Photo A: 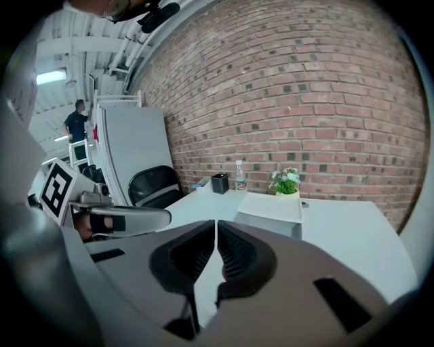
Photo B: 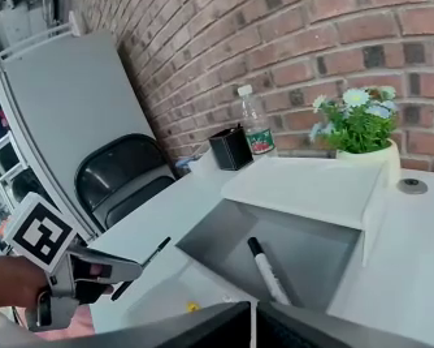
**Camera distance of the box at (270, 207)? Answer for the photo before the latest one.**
36.9 centimetres.

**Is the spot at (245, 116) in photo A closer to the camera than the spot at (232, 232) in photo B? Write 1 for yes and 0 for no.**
0

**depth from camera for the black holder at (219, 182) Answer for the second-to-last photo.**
66.6 centimetres.

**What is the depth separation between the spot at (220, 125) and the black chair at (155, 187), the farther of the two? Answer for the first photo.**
10.1 centimetres.

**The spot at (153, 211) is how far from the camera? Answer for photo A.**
11.4 centimetres.

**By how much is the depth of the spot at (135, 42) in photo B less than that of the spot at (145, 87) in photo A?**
15.6 centimetres.

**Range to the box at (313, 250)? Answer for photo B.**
22.9 centimetres.

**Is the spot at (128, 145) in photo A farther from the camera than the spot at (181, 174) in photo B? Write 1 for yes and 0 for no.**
0

